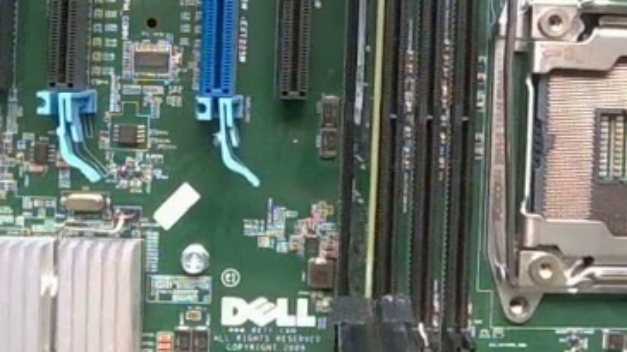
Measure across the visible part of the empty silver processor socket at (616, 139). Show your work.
Actual span ≈ 8.5 cm
Endpoints: (613, 294), (619, 1)
Apparent span = √((619 - 613)² + (294 - 1)²) = 293 px
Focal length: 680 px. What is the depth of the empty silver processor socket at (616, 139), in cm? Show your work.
Distance = focal length × actual span / apparent span = 680 × 8.5 / 293 = 19.7 cm
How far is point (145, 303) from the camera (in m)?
0.189
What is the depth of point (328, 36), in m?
0.193
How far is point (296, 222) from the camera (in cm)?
19.2
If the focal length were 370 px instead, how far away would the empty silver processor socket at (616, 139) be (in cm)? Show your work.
Distance = focal length × actual span / apparent span = 370 × 8.5 / 293 = 10.7 cm
